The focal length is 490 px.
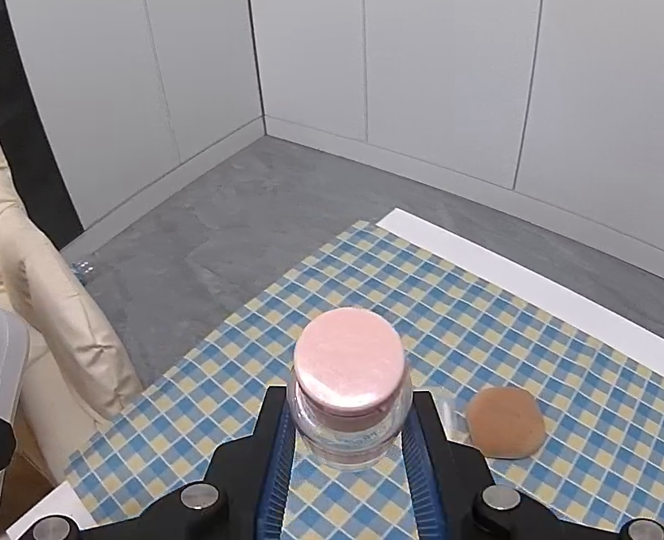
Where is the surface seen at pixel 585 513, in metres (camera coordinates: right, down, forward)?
(0.194, 0.187, 0.306)

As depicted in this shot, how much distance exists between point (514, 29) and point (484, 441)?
3.210 ft

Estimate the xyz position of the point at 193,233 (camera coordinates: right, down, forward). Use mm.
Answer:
(-388, -102, 1331)

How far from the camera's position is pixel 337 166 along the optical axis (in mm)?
1534

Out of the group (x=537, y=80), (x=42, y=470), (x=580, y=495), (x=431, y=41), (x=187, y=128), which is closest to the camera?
(x=580, y=495)

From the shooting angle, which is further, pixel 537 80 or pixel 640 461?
pixel 537 80

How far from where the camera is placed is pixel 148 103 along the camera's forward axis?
126.4cm

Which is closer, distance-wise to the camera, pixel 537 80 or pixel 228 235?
pixel 537 80

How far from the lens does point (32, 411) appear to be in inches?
17.91

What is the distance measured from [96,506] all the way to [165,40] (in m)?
1.245

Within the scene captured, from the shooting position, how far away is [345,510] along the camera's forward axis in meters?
0.331

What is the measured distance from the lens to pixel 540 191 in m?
1.198

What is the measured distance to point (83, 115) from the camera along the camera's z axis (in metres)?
1.108

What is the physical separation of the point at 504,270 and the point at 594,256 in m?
0.845

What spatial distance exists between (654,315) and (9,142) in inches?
63.81

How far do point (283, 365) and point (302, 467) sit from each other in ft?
0.337

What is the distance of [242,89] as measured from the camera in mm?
1536

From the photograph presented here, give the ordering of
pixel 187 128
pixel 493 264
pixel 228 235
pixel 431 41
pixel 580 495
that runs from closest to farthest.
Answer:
1. pixel 580 495
2. pixel 493 264
3. pixel 431 41
4. pixel 228 235
5. pixel 187 128

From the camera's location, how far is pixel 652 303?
1.045 m

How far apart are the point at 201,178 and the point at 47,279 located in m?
1.162

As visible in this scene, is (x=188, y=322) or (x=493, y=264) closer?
(x=493, y=264)

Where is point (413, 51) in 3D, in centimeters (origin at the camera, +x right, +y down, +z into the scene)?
(21.1, -57.2, 118.1)

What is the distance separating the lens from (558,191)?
1163mm
